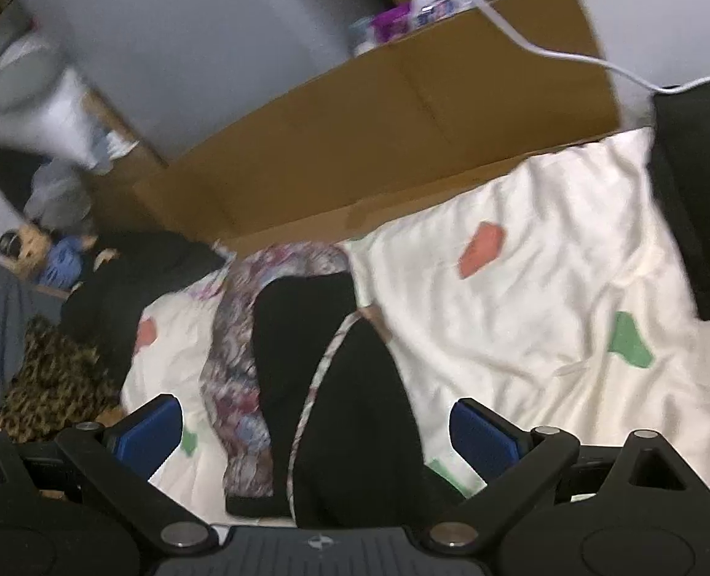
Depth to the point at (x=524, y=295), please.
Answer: 43.3 centimetres
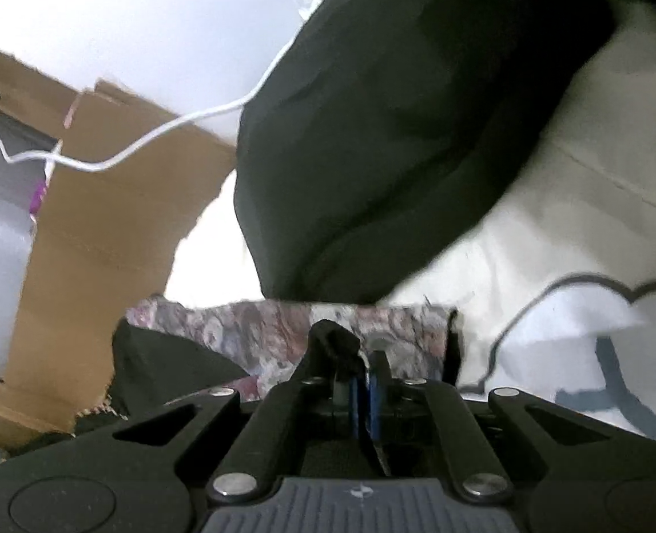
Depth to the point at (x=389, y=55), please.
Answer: 22.8 centimetres
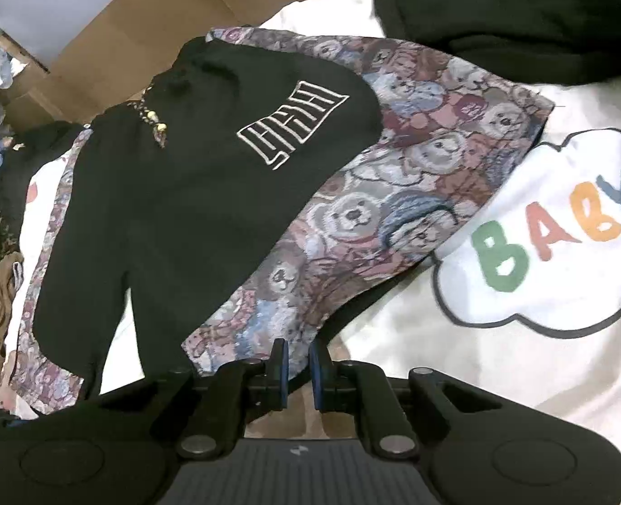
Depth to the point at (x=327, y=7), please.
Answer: 35.5 centimetres
